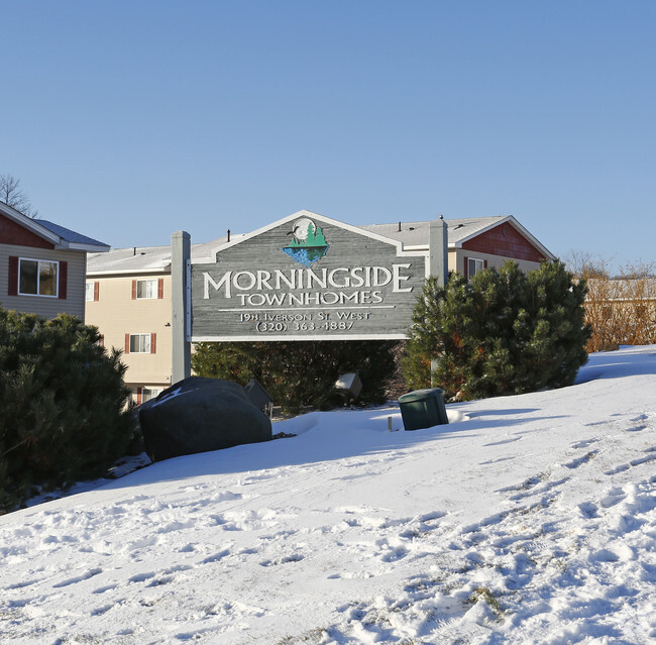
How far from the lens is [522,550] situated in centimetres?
501

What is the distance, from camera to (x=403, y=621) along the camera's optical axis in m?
3.99

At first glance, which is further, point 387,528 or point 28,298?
point 28,298

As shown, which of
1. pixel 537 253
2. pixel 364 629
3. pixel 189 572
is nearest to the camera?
pixel 364 629

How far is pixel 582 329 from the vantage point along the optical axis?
14977 millimetres

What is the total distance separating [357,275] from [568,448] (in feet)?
29.3

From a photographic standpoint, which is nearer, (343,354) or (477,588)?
(477,588)

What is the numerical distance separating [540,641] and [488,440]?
512 cm

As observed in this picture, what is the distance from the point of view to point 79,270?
80.2 ft

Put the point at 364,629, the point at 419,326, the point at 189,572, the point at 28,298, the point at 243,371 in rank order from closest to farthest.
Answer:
the point at 364,629 → the point at 189,572 → the point at 419,326 → the point at 243,371 → the point at 28,298

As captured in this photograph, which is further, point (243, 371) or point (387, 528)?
point (243, 371)

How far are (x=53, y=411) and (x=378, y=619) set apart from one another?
6.43 m

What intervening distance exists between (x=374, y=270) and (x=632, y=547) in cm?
1152

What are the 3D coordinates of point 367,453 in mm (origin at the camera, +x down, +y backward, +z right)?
(1515, -8711, 460)

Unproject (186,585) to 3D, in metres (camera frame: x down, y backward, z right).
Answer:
(1.66, -4.76, -0.90)

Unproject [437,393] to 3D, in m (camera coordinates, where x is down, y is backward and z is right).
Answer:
(1.01, -10.73, 1.56)

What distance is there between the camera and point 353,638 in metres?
3.86

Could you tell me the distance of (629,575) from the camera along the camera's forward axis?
4.55 meters

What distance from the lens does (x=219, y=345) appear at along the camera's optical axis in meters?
18.8

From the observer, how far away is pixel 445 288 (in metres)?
14.9

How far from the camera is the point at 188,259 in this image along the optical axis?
17422 mm

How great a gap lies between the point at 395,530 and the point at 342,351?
13178mm

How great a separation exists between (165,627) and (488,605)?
179 centimetres
